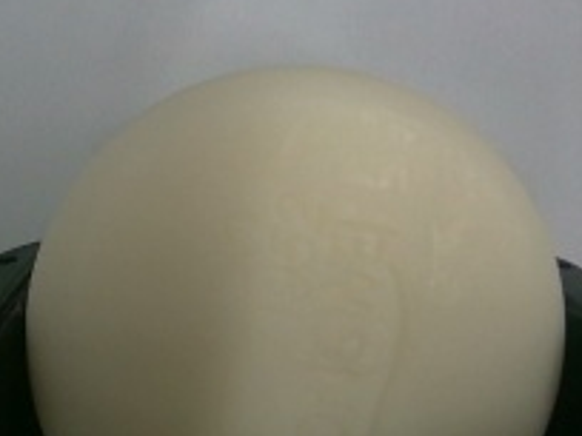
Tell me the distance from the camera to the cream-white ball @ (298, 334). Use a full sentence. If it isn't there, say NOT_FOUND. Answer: The camera depth at the cream-white ball @ (298, 334) is 6.5 centimetres.
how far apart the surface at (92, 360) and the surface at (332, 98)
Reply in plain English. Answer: Straight-line distance, the surface at (92, 360) to the surface at (332, 98): 4.0 centimetres.
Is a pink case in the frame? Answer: no
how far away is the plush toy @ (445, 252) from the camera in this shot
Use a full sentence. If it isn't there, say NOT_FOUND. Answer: NOT_FOUND
